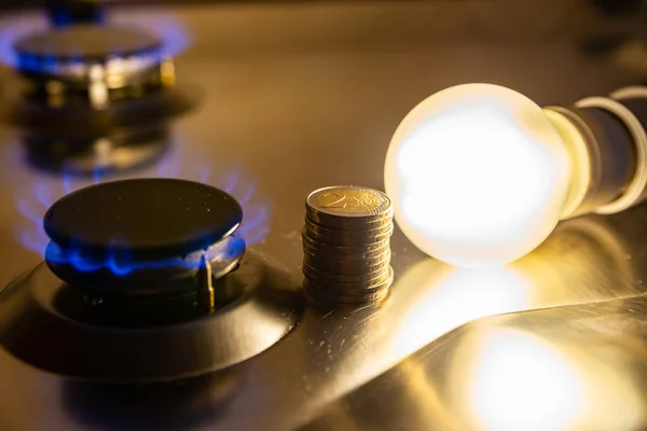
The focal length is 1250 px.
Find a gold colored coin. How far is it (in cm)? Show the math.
Pixel: (347, 203)
Edge pixels: (306, 203), (390, 203)
Size in pixels = 390 − 306 = 84 px
Real size ≈ 2.6 cm
Depth = focal length × real size / size in pixels = 1250 × 2.6 / 84 = 38.7 cm
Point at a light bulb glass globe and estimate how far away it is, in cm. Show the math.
Pixel: (476, 175)
Edge pixels: (409, 114), (547, 235)
Size in pixels = √((547 − 409)² + (235 − 114)²) = 184 px
Real size ≈ 5.7 cm
Depth = focal length × real size / size in pixels = 1250 × 5.7 / 184 = 38.7 cm
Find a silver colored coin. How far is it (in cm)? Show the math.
Pixel: (346, 238)
Edge pixels: (303, 234), (389, 237)
Size in pixels = √((389 − 303)² + (237 − 234)²) = 86 px
Real size ≈ 2.6 cm
Depth = focal length × real size / size in pixels = 1250 × 2.6 / 86 = 37.8 cm
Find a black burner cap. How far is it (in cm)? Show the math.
Pixel: (143, 219)
Edge pixels: (44, 223), (241, 214)
Size in pixels = √((241 − 44)² + (223 − 214)²) = 197 px
Real size ≈ 5.8 cm
Depth = focal length × real size / size in pixels = 1250 × 5.8 / 197 = 36.8 cm
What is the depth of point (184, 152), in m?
0.52
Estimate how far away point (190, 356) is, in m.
0.36
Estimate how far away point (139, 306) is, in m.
0.36
